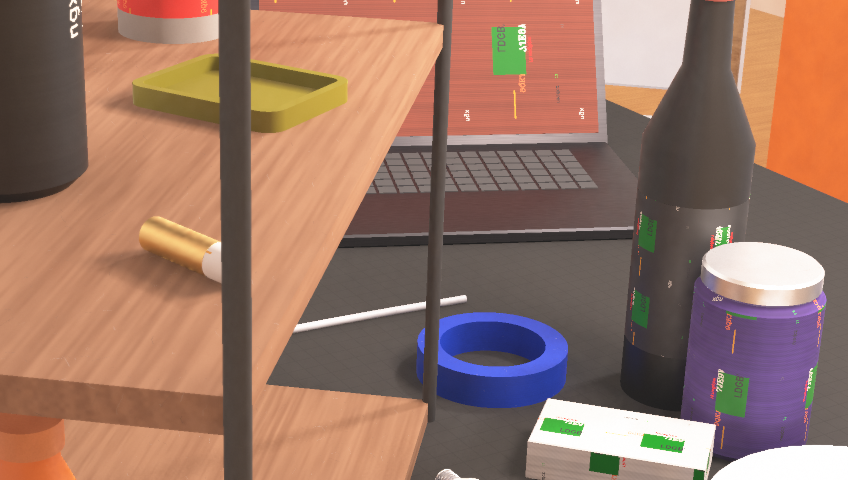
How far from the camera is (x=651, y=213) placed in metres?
1.084

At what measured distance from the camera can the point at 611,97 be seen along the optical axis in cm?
440.0

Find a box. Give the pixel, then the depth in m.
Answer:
(616,445), 1.016 m

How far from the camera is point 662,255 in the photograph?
3.564ft

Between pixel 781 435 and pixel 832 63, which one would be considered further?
pixel 832 63

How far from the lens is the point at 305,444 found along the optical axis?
1.031 m

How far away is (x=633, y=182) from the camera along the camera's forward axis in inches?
60.17

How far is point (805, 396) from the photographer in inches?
41.19

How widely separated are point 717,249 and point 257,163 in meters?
0.422

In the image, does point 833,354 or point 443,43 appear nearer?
point 443,43

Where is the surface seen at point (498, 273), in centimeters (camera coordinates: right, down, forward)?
(6.2, 2.8, 134.1)

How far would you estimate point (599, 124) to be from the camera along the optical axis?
1641 millimetres

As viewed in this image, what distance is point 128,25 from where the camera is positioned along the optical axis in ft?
3.065

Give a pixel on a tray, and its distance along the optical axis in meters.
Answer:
(271, 92), 0.835 meters

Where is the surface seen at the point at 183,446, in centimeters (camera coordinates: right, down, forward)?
(-15.2, 13.1, 102.3)

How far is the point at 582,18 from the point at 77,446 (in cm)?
81.4

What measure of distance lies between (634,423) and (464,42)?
0.666 metres

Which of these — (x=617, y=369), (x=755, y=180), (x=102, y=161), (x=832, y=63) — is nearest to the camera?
(x=102, y=161)

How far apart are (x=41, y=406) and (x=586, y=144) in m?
1.143
